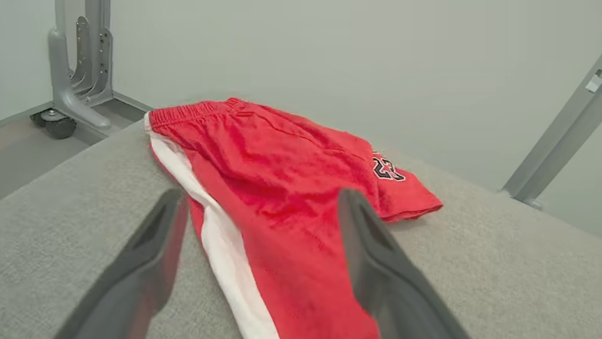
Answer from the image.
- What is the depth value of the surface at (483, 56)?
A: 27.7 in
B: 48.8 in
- A
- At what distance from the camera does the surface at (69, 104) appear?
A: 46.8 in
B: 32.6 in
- B
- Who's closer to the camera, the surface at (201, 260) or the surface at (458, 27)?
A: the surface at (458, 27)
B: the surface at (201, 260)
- B
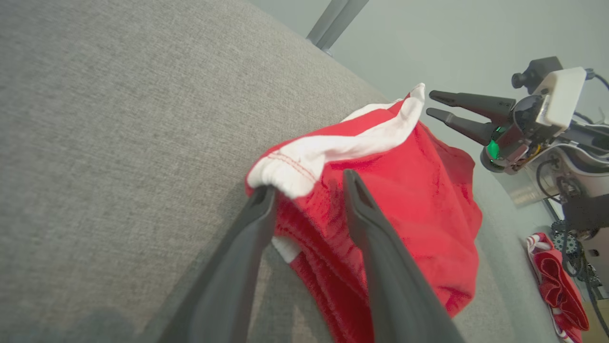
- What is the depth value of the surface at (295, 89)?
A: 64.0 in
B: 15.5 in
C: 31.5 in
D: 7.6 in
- D
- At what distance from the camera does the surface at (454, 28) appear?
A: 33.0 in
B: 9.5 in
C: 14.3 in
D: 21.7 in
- D
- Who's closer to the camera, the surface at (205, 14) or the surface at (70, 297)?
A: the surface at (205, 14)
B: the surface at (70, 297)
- B
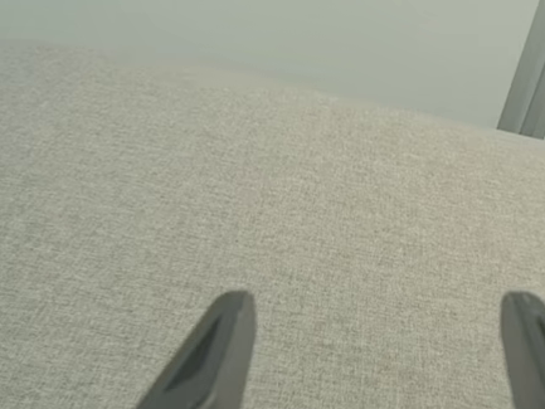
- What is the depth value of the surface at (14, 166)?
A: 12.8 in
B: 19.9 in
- A
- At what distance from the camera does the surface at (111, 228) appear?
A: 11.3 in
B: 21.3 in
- A
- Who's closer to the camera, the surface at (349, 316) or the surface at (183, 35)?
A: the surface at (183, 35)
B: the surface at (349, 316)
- B
